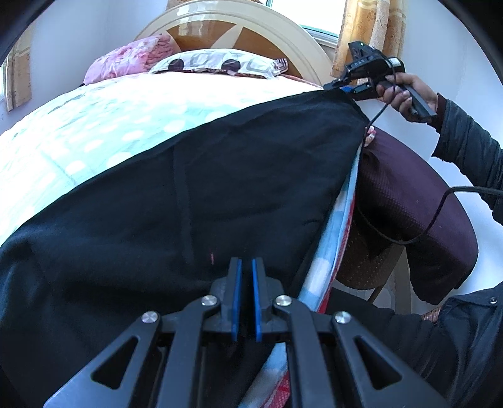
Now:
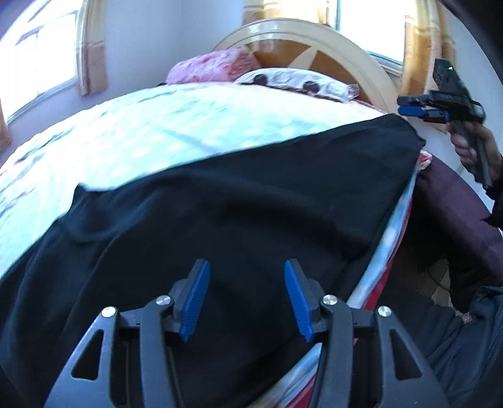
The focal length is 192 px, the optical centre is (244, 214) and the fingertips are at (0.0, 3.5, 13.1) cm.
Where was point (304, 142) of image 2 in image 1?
[187, 141]
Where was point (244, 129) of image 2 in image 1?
[123, 134]
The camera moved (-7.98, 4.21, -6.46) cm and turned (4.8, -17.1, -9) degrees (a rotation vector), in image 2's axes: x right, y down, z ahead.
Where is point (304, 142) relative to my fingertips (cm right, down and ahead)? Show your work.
In image 1: (187, 141)
Lens distortion: too large to triangulate
Estimated depth ≈ 25.3 cm
Right of the camera ≈ 8.6 cm
Down from the camera ≈ -10.3 cm
From the fingertips = (right, down, depth) - fingertips = (8.6, -10.3, 25.3) - (0.0, 3.5, 13.1) = (8.6, -13.8, 12.2) cm
Between the fingers? no
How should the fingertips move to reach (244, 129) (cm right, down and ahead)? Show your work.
In image 1: (123, 134)
Lens distortion: too large to triangulate
Estimated depth ≈ 32.3 cm
Right of the camera ≈ -0.1 cm
Down from the camera ≈ -15.4 cm
From the fingertips = (right, down, depth) - fingertips = (-0.1, -15.4, 32.3) - (0.0, 3.5, 13.1) = (-0.1, -18.9, 19.2) cm
Between the fingers? no
